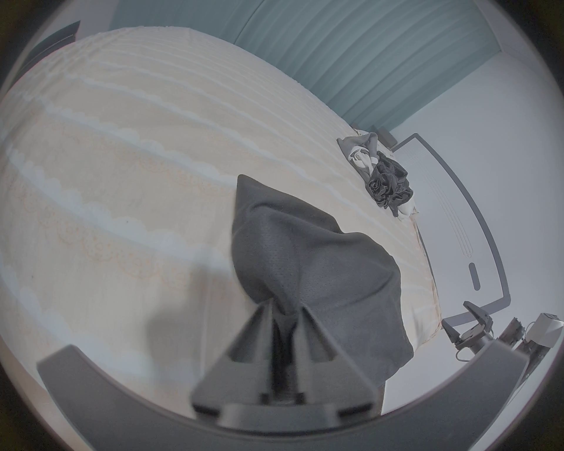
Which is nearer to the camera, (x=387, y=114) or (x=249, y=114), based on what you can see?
(x=249, y=114)

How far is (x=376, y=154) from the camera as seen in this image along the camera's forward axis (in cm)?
41.9

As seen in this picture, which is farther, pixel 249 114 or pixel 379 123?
pixel 379 123

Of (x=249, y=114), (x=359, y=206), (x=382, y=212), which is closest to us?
(x=249, y=114)

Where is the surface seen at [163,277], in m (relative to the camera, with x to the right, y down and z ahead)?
(-0.072, 0.032, 0.076)

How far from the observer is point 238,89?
0.792 feet

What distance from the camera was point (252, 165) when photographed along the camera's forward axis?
166 mm

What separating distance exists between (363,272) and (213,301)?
0.606ft

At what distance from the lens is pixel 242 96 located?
236 millimetres

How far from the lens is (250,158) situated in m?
0.169

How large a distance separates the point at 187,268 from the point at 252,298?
0.160 feet

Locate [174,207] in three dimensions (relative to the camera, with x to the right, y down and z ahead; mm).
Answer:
(-78, -14, 98)

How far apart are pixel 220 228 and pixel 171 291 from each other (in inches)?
2.23

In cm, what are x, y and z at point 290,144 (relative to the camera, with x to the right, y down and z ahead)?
(1.6, -14.1, 24.5)

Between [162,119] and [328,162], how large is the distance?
0.307m

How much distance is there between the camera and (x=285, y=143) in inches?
9.32

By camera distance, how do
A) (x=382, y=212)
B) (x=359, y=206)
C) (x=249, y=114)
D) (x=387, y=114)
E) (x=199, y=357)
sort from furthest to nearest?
(x=387, y=114) → (x=382, y=212) → (x=359, y=206) → (x=249, y=114) → (x=199, y=357)

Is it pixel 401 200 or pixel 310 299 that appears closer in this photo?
pixel 310 299

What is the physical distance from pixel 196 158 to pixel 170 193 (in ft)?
0.154

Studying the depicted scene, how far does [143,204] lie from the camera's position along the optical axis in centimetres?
8.4

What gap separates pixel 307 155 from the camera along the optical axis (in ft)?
0.867

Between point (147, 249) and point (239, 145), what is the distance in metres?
0.149

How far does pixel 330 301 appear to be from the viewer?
13.8 cm
